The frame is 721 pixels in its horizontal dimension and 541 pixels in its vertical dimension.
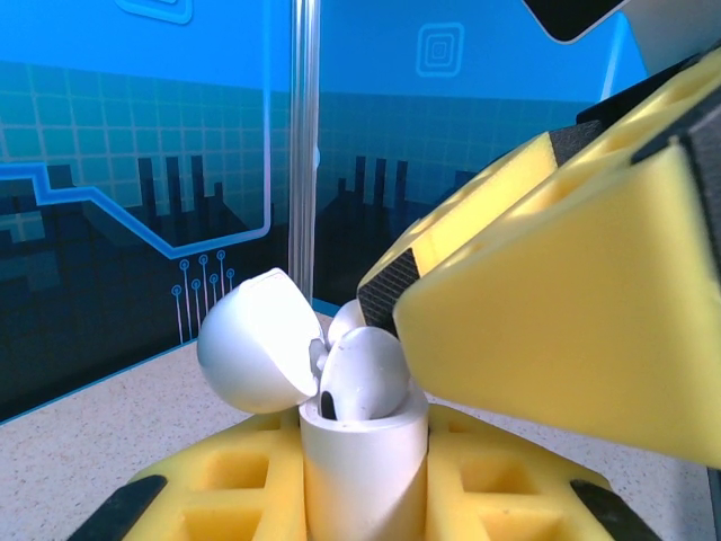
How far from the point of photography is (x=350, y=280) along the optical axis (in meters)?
0.885

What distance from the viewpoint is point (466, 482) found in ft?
0.220

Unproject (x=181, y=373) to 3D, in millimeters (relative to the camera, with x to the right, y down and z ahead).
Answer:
(-259, 150, 633)

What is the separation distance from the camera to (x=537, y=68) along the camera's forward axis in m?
0.606

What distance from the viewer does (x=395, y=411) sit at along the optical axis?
6.8cm

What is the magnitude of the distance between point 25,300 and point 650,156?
2.158 ft

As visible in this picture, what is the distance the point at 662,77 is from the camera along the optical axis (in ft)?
0.309

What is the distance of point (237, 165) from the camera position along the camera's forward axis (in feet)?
2.462

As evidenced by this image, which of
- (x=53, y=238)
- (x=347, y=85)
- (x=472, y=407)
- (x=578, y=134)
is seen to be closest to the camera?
(x=472, y=407)

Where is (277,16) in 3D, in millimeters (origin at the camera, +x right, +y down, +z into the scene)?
(-141, -433, 743)

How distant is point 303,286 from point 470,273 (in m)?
0.881

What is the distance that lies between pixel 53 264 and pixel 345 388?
0.615 metres

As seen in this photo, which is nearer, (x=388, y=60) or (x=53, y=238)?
(x=53, y=238)

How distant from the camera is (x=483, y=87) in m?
0.651

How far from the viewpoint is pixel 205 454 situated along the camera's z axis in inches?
2.60

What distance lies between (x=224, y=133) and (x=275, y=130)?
0.374 ft

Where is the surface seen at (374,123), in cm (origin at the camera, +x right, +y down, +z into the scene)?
(2.5, -25.6, 76.6)

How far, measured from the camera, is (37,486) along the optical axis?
433 millimetres

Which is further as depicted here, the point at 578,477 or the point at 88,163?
the point at 88,163

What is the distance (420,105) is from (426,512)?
72.3cm

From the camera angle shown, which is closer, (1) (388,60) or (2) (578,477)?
(2) (578,477)

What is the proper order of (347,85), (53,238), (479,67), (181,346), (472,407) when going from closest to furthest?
1. (472,407)
2. (53,238)
3. (479,67)
4. (181,346)
5. (347,85)

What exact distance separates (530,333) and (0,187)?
2.016 ft
